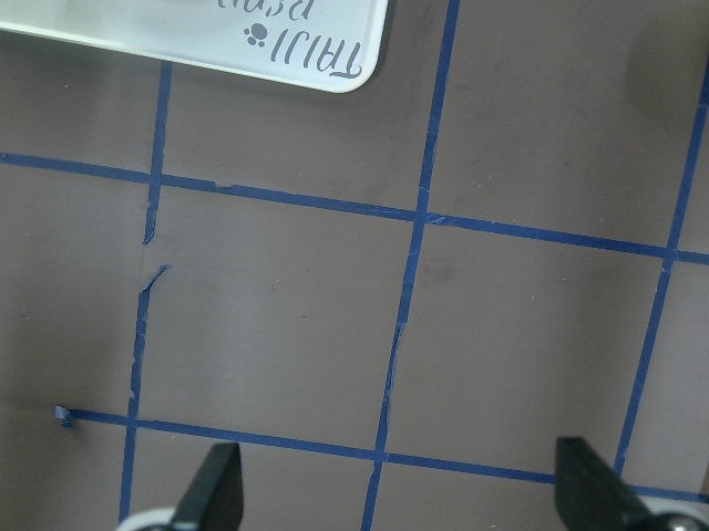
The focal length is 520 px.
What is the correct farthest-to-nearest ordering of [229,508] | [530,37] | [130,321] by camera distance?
[130,321]
[530,37]
[229,508]

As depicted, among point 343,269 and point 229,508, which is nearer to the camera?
point 229,508

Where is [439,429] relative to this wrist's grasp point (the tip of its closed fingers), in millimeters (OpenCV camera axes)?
(69, 104, 348)

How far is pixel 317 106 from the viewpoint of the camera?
0.463 meters

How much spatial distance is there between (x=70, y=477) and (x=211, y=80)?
41.4 centimetres

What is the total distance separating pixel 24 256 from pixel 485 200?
432 mm

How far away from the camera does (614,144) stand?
46.9 centimetres

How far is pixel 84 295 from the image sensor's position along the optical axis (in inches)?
19.08

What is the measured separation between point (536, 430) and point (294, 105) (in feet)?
1.275

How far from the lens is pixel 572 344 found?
1.626 feet

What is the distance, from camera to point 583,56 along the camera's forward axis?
458 millimetres

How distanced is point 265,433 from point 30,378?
0.233 m

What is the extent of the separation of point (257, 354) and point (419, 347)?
0.156 meters

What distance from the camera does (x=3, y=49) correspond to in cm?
45.6

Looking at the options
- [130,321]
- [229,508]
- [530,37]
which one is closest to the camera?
[229,508]

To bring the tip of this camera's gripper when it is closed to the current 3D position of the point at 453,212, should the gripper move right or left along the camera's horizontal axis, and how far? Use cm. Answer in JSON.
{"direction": "right", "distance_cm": 7.8}

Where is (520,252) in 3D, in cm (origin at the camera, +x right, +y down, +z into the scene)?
(15.3, -1.2, 48.3)

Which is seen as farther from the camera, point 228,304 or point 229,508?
point 228,304

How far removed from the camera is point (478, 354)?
497 millimetres

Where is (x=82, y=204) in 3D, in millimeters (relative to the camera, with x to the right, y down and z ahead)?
(-252, -57, 473)

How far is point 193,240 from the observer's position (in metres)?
0.478

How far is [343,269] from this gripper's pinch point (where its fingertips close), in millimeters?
330

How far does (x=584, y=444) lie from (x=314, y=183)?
371mm

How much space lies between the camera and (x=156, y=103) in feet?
1.517

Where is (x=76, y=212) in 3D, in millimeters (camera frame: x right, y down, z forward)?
(-258, -49, 474)

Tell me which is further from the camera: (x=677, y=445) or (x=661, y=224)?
(x=677, y=445)

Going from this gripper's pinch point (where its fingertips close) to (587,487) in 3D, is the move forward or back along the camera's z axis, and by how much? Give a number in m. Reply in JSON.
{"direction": "back", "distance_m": 0.036}
